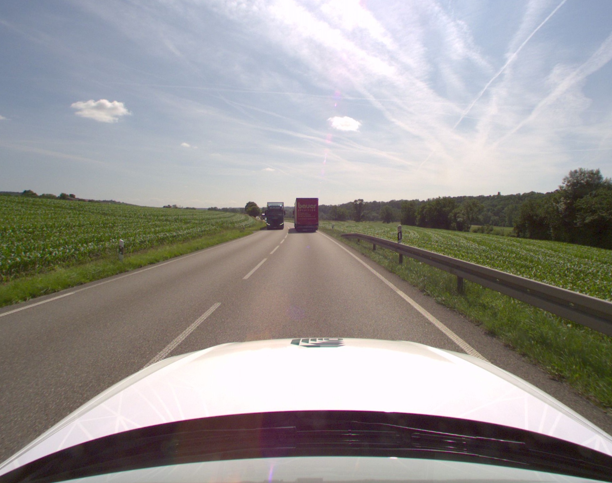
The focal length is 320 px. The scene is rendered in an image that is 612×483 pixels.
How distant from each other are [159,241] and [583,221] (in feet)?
188

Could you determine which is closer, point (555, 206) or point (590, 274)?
point (590, 274)

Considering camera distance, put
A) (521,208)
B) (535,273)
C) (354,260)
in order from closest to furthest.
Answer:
(354,260) < (535,273) < (521,208)

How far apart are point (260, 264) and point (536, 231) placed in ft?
262

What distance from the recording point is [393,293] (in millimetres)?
6396

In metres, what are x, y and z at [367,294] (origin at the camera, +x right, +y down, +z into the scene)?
(1.22, 1.02, 6.40)

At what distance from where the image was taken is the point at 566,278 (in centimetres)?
1520

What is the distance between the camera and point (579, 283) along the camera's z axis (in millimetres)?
13628

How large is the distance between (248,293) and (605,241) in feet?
191

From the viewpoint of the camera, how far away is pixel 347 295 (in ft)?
20.9

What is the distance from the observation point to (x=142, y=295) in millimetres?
6830

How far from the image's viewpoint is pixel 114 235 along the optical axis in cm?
2147

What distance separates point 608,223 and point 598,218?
336 cm

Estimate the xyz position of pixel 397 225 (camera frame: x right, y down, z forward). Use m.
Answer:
(2.90, -0.51, 10.01)

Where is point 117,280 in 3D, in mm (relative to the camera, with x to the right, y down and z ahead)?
(-4982, 987, 8657)

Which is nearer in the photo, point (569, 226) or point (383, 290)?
point (383, 290)

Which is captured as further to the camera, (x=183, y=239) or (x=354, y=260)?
(x=183, y=239)

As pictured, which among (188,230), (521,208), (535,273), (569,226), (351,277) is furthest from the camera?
(521,208)

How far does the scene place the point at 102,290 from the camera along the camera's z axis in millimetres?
7382

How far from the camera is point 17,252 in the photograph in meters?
13.9

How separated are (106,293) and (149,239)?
15.7 meters

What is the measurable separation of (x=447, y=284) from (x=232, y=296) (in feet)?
14.0

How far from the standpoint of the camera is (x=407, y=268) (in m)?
8.55
